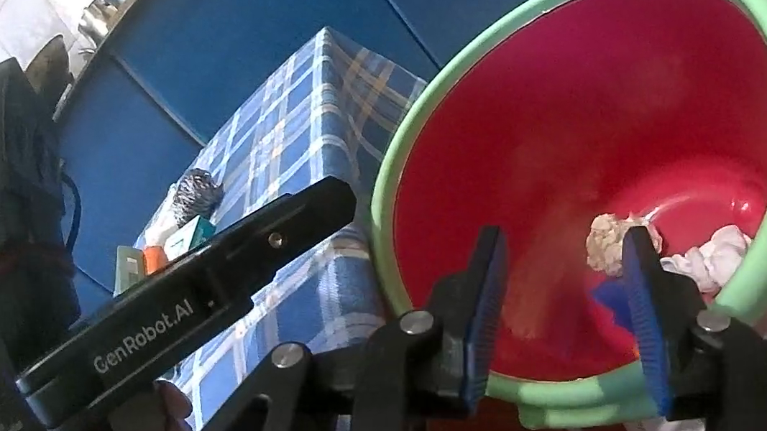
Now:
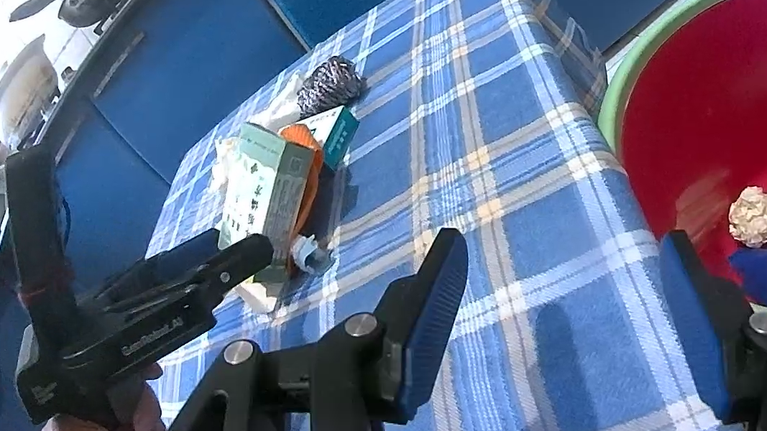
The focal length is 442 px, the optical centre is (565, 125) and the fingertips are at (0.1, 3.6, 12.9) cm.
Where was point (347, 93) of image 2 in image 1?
[205, 202]
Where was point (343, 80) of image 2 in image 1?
[199, 191]
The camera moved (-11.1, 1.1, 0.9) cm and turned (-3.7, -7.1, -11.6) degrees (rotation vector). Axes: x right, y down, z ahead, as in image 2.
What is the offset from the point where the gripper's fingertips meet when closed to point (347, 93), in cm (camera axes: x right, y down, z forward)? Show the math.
In image 1: (205, 202)
Lens distortion: too large to triangulate
Estimated depth: about 31.9 cm
Right of the camera: about -17.2 cm
Down from the camera: about -2.5 cm
From the fingertips = (right, down, depth) - fingertips = (-17.2, -2.5, 31.9) - (0.1, 3.6, 12.9) = (-17.3, -6.1, 19.0) cm
Between the fingers? no
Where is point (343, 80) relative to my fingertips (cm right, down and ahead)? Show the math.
In image 1: (199, 191)
Lens distortion: too large to triangulate
Estimated depth: about 31.4 cm
Right of the camera: about -17.3 cm
Down from the camera: about -3.5 cm
From the fingertips = (right, down, depth) - fingertips = (-17.3, -3.5, 31.4) - (0.1, 3.6, 12.9) = (-17.4, -7.1, 18.5) cm
Between the fingers? no
